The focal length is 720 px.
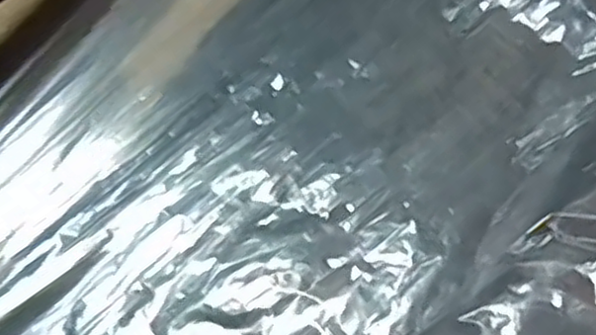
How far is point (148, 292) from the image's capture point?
32.6 cm

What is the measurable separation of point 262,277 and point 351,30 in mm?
137

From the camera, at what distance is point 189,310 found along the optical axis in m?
0.320

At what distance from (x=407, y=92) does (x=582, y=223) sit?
0.352ft

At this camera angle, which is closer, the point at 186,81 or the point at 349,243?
the point at 349,243

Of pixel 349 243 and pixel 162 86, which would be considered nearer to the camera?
pixel 349 243

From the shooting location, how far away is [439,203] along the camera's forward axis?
12.75 inches

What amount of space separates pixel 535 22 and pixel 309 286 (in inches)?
6.75

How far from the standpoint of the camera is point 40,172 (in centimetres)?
34.7

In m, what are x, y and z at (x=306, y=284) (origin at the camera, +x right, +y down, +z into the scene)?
(0.004, 0.052, 0.318)

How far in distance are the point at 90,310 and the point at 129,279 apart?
0.071ft

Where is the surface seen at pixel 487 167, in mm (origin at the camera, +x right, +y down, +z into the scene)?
(88, 0, 326)

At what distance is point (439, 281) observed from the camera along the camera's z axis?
0.311 metres

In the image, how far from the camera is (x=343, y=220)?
1.078 feet

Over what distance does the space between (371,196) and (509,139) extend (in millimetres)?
70

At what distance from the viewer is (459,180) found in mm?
327

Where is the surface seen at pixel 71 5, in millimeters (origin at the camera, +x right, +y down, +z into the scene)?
(-113, -81, 382)

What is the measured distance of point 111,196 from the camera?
343 millimetres

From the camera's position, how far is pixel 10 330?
322 mm

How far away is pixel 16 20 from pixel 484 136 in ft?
0.794

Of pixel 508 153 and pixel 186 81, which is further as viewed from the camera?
pixel 186 81
